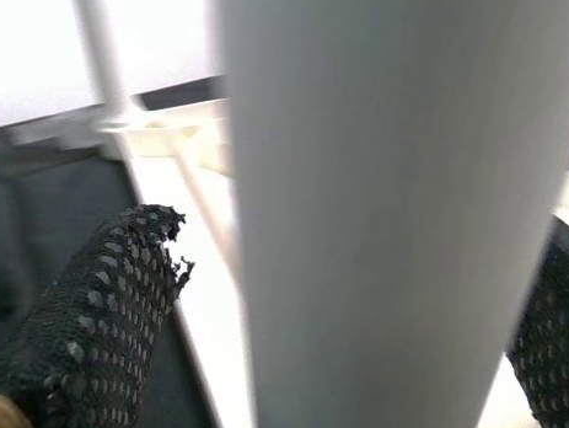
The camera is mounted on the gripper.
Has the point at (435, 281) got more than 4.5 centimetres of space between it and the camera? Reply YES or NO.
YES
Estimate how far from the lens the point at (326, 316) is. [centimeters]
approx. 6 centimetres
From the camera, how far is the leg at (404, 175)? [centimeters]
approx. 6 centimetres
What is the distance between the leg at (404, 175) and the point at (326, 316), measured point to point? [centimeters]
approx. 2 centimetres
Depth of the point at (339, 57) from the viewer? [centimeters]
approx. 5 centimetres
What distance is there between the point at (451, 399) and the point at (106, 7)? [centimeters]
approx. 46 centimetres
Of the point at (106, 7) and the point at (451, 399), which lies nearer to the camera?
the point at (451, 399)
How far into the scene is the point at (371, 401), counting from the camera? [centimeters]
approx. 7 centimetres
